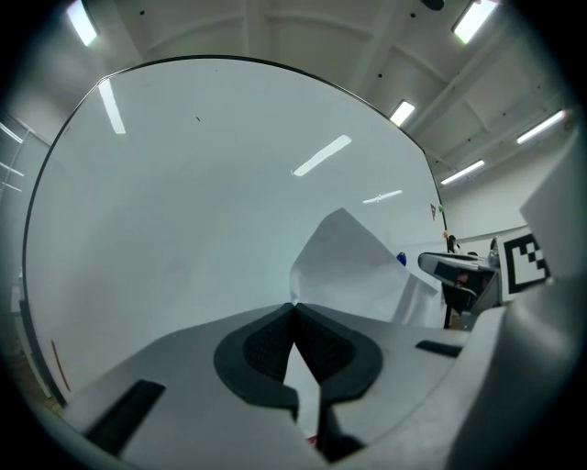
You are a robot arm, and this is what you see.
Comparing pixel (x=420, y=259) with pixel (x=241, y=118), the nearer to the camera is pixel (x=241, y=118).
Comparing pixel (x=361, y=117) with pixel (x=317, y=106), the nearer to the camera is pixel (x=317, y=106).
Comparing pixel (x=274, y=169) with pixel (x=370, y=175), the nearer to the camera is pixel (x=274, y=169).
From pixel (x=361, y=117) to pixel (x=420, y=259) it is 37.7 cm.
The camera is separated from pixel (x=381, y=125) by 30.8 cm.
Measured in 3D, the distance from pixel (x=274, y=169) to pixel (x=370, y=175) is 17.6 cm.
